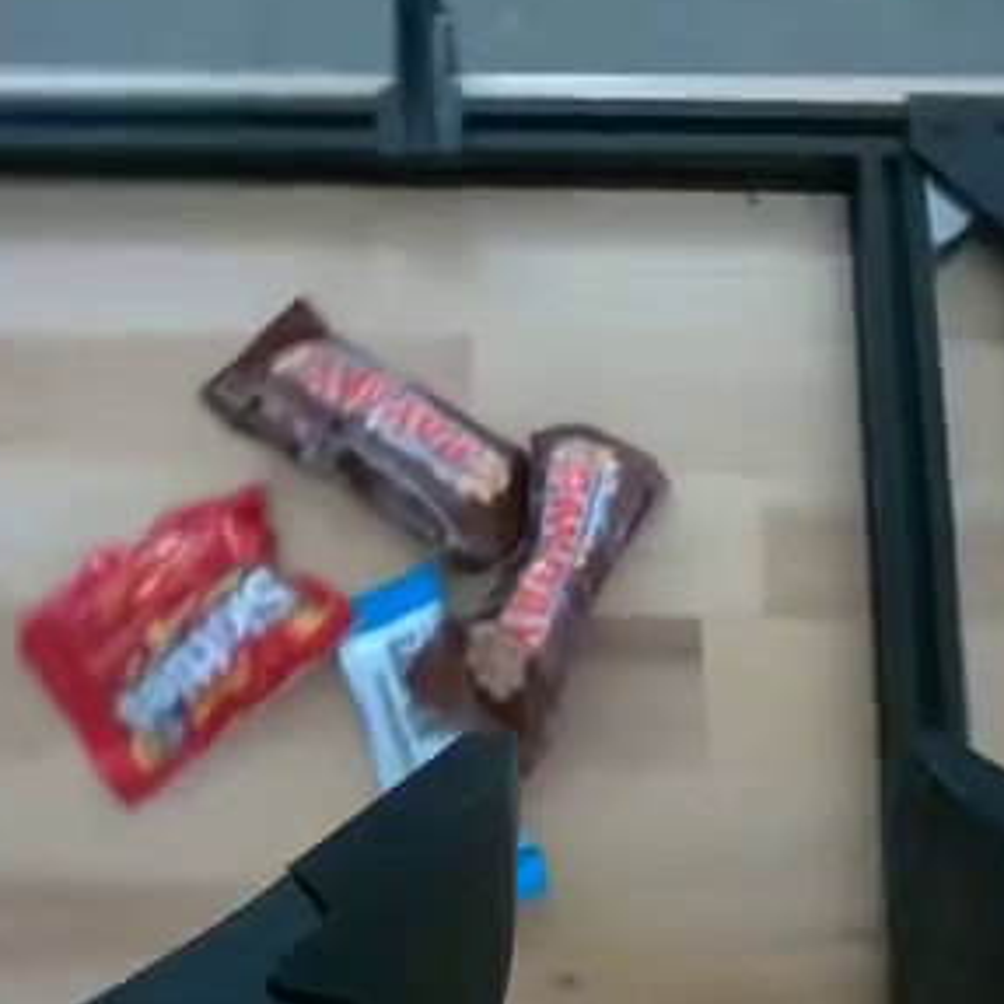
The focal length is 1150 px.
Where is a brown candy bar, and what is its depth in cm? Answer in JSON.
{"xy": [306, 393], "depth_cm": 31.9}
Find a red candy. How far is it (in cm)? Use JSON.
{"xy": [183, 627], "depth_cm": 30.6}
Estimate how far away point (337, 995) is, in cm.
6.1
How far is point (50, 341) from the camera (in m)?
0.344
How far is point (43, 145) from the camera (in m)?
0.351
